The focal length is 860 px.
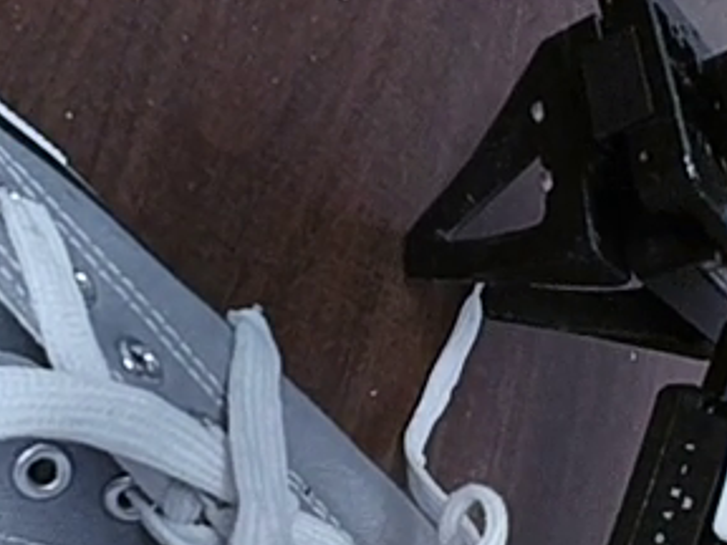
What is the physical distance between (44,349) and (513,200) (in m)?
0.182

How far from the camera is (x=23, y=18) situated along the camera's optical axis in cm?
17.6

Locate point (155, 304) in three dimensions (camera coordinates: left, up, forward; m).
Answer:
(0.035, -0.005, 0.140)

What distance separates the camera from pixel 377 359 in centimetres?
24.1

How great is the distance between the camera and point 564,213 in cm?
20.4

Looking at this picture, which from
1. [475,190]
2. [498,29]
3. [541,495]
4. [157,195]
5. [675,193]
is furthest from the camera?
[498,29]

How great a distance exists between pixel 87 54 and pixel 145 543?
113 mm

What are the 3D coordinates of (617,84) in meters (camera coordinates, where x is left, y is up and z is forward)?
(-0.058, 0.042, 0.186)

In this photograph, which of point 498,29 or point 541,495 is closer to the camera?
point 541,495

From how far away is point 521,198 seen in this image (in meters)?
0.269

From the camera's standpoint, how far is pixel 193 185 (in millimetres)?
204

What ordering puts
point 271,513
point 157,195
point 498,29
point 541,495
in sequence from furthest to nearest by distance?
point 498,29 > point 541,495 > point 157,195 > point 271,513

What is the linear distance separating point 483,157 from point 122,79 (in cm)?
10.2

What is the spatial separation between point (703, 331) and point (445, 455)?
86 millimetres

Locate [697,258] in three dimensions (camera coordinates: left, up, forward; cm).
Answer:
(-7.9, 0.4, 19.3)

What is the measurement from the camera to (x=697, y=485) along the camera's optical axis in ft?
0.554

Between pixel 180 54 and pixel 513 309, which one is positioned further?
pixel 513 309

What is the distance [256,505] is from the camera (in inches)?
4.61

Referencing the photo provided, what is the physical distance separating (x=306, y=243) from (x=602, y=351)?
162 mm

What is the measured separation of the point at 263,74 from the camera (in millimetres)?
226

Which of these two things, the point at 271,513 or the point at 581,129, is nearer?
the point at 271,513

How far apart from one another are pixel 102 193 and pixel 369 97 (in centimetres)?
9.9

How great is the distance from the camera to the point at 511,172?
0.235m
